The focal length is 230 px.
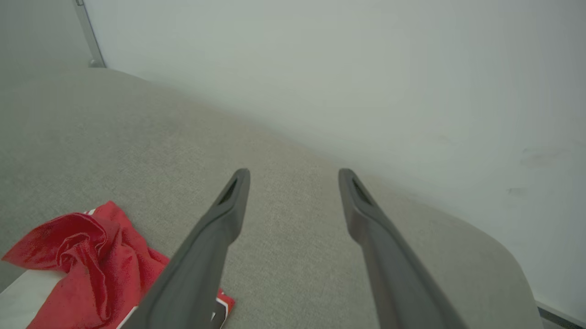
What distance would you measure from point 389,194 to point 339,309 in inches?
9.59

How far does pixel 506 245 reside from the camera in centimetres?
56.4

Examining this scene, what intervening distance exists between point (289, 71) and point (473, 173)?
0.50 meters

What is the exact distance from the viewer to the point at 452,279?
31.6 centimetres

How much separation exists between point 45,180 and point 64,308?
8.74 inches

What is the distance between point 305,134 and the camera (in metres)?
0.65

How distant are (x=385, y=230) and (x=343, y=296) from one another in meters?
0.24

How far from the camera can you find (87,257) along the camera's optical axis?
20.4 centimetres

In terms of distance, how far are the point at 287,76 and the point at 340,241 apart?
426mm

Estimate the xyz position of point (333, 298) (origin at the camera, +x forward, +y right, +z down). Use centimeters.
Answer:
(26.4, 5.0, 16.3)

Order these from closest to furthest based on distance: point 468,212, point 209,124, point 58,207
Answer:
point 58,207, point 209,124, point 468,212

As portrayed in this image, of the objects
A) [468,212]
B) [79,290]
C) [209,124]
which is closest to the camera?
[79,290]

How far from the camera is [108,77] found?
559 mm

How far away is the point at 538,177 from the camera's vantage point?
1.481 ft

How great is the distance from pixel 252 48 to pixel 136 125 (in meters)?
0.33

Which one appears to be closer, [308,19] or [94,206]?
[94,206]

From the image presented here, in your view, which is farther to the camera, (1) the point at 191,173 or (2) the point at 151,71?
(2) the point at 151,71

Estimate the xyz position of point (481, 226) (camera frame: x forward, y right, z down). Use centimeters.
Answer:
(56.6, 49.5, 16.8)

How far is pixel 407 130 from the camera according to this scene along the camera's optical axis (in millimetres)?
520

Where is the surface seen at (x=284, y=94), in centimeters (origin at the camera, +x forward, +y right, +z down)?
(60.5, -2.0, -18.4)

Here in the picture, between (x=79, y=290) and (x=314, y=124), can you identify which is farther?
(x=314, y=124)

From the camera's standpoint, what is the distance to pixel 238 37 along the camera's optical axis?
572mm

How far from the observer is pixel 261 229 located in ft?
1.02
